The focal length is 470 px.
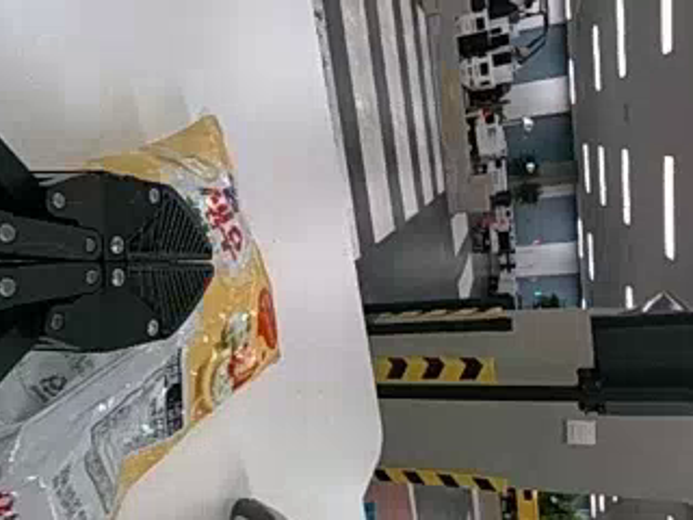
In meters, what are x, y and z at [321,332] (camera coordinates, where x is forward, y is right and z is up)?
(0.561, -0.029, -0.086)

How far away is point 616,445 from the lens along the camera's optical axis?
2154mm

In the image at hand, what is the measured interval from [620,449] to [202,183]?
8.202 ft

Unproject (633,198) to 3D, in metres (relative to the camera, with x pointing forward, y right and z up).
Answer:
(7.397, 4.608, 0.992)

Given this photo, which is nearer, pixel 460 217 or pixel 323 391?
pixel 323 391

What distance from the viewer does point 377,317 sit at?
3.142 meters

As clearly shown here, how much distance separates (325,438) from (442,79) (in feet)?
22.363

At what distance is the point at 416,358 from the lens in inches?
95.84

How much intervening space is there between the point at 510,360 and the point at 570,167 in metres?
12.090

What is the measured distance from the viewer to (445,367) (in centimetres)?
236.7

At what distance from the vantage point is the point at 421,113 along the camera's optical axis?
5097 millimetres

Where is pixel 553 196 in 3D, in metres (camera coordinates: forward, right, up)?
(13.082, 5.828, 1.801)

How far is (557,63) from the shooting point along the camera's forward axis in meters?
12.148

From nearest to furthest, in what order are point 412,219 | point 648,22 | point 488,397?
point 488,397 < point 412,219 < point 648,22

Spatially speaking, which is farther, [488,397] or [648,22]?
[648,22]

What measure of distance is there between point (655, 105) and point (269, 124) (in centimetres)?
707.9

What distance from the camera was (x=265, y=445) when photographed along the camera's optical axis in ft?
1.412

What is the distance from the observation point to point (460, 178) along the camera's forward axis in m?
6.826

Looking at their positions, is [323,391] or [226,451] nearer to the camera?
[226,451]

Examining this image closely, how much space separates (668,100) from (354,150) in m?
4.641

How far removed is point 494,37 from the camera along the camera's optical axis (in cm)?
883.8

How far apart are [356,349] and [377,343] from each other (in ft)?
6.583

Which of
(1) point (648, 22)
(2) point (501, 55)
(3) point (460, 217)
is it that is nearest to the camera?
(1) point (648, 22)
